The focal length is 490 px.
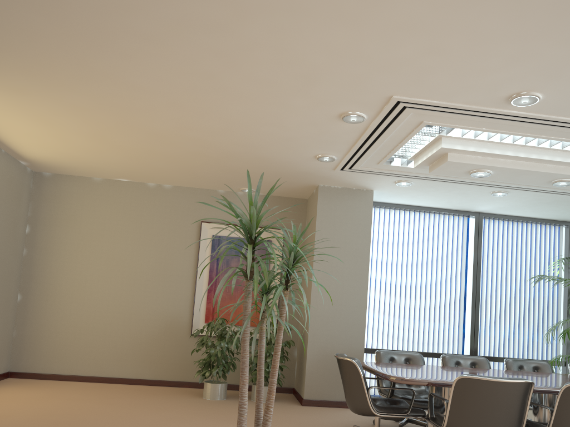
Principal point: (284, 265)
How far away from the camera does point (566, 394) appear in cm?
394

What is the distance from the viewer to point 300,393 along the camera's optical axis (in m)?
6.93

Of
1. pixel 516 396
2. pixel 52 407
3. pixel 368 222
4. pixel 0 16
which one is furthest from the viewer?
pixel 368 222

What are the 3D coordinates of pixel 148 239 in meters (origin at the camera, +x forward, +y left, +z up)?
(7.44, 2.07, 0.40)

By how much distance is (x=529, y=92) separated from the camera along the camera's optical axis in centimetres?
373

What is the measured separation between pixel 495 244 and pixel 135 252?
5672 mm

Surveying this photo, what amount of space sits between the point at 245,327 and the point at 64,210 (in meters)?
5.65

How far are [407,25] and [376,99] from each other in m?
1.05

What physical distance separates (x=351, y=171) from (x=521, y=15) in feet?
10.9

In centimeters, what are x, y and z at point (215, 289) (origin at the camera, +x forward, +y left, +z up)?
(746, 105, -36)

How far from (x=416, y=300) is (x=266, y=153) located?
3539 mm

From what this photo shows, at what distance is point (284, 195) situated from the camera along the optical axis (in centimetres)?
770

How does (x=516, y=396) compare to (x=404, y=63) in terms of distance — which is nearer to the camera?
(x=404, y=63)

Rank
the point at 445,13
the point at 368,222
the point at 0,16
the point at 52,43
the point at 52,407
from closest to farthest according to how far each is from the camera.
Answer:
the point at 445,13, the point at 0,16, the point at 52,43, the point at 52,407, the point at 368,222

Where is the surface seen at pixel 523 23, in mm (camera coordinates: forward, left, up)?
(2899, -1409, 1431)

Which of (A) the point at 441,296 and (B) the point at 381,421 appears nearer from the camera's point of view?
(B) the point at 381,421

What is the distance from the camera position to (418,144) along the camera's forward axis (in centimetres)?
518

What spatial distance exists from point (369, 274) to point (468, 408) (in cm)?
389

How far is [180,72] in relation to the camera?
12.6 ft

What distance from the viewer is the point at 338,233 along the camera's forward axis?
6.85 m

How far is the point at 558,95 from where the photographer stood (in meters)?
3.76

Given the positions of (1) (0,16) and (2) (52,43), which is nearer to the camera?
(1) (0,16)

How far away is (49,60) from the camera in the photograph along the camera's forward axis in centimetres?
381
